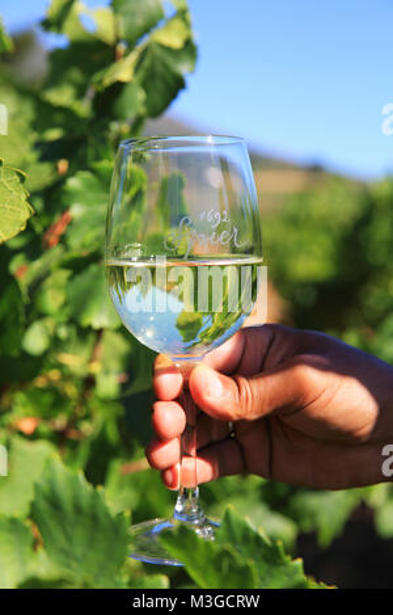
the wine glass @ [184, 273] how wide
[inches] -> 2.9 in.
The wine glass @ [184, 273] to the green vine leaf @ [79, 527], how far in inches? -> 6.1 in.
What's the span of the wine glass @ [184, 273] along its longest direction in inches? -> 8.3 in.
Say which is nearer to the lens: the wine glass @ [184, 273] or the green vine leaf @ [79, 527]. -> The green vine leaf.
